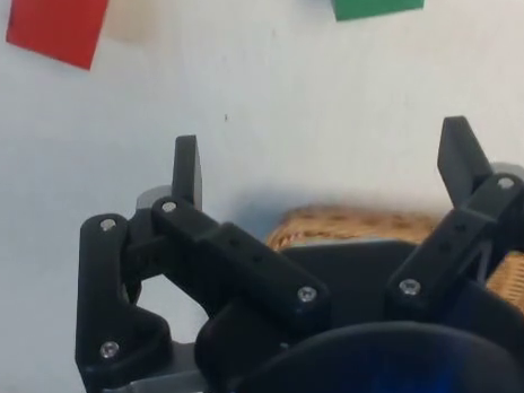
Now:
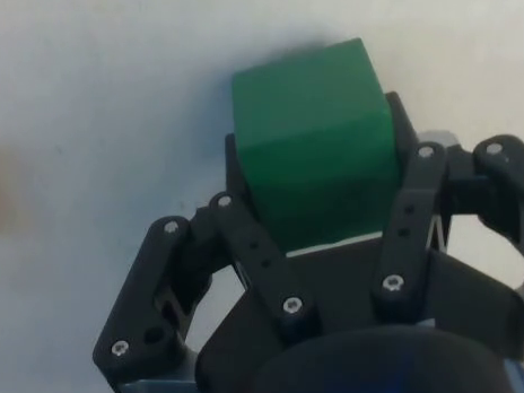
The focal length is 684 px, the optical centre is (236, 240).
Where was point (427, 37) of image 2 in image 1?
out of view
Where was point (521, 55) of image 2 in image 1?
out of view
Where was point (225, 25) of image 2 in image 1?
out of view
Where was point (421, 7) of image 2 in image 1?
out of view
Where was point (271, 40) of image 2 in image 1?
out of view
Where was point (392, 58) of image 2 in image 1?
out of view
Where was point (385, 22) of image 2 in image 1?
out of view
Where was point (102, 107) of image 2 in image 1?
out of view
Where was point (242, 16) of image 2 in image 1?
out of view
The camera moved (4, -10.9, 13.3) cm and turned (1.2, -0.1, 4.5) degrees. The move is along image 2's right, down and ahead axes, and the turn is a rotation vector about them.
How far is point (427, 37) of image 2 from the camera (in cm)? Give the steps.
Same point in image 1: out of view, so can't triangulate
Depth ≈ 26.9 cm
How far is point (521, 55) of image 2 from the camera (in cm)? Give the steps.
Same point in image 1: out of view, so can't triangulate
Depth ≈ 27.6 cm
